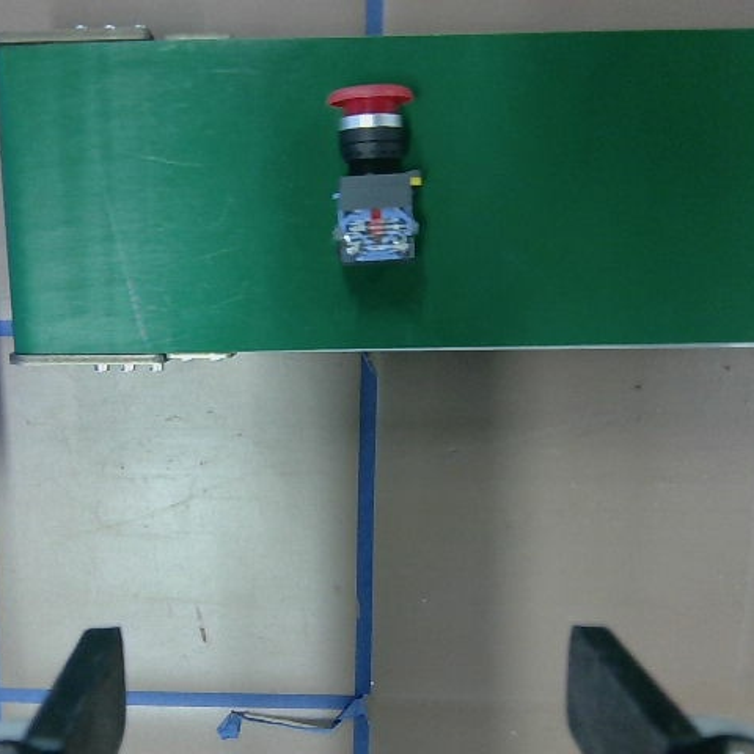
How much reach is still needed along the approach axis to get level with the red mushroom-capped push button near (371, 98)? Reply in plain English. Along the tool axis, the red mushroom-capped push button near (371, 98) sits beyond the tool tip by 200 millimeters.
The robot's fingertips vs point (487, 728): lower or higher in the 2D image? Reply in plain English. In the 2D image, the robot's fingertips appear higher than point (487, 728).
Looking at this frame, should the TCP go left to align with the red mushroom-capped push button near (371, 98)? no
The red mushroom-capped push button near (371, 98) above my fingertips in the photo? Yes.
